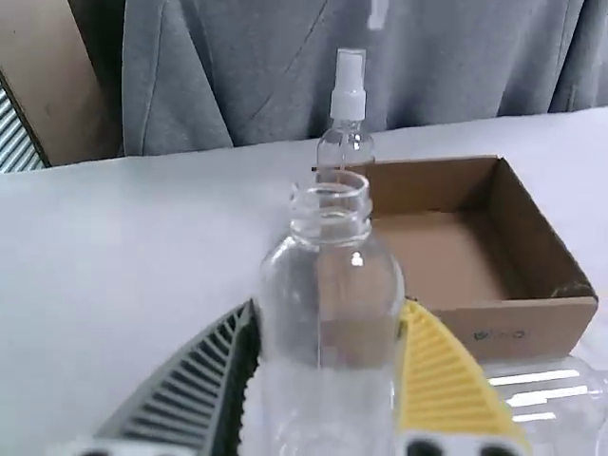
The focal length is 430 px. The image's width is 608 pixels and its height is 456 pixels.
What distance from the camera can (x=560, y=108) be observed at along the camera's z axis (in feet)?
2.02

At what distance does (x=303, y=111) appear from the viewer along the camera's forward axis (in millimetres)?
559

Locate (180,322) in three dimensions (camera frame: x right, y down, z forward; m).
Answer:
(-0.101, 0.074, 0.347)

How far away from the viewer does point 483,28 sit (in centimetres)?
51.0

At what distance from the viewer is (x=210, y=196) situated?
0.49 m

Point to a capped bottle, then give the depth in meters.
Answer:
(344,129), 0.320 meters

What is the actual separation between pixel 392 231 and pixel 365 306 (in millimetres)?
323

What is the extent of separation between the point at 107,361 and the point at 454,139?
0.48 m

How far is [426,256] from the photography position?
0.40 meters

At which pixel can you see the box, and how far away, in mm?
[446,251], 404 mm

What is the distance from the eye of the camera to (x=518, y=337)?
0.964ft

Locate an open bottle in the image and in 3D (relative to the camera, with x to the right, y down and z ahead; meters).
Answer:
(328,285), at (0.006, 0.015, 0.117)

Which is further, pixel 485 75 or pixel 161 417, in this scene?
pixel 485 75

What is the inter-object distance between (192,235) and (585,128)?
0.52m

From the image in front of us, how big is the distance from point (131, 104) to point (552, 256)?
0.49 metres

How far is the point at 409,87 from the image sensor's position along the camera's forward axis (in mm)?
561

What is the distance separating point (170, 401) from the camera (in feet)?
0.28

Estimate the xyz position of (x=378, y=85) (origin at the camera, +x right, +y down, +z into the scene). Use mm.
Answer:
(93, -184, 547)

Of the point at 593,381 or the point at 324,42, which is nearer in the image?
the point at 593,381

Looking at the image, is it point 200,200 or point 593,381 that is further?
point 200,200
